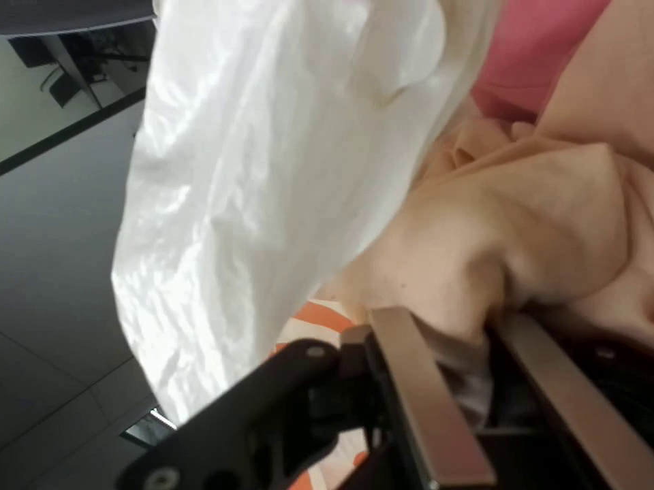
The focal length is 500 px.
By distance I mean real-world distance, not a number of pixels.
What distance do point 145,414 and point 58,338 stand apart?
4.102 feet

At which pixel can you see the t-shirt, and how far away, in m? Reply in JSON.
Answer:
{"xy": [509, 224], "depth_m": 0.117}

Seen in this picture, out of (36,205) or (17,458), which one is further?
(17,458)

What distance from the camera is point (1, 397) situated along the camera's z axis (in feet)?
15.108

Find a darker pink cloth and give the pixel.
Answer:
[536,54]

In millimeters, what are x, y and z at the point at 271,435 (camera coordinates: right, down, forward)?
(-12, 40, 106)

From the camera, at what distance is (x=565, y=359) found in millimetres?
105

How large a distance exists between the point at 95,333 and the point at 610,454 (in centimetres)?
520.9

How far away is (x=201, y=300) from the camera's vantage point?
0.142 m

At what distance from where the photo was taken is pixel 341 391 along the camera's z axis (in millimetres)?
94

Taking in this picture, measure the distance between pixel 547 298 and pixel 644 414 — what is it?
0.037 metres

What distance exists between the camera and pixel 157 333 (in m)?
0.160

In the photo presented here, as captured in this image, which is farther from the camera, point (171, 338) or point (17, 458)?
point (17, 458)

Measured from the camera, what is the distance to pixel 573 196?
12.0 centimetres

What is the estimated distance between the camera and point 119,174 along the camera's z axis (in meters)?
3.734

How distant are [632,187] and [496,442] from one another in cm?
7.8

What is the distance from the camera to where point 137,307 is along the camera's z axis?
16.4 cm

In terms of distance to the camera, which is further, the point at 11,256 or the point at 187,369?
the point at 11,256

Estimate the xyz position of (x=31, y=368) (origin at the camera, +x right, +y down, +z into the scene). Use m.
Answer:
(-2.683, 1.125, 4.585)
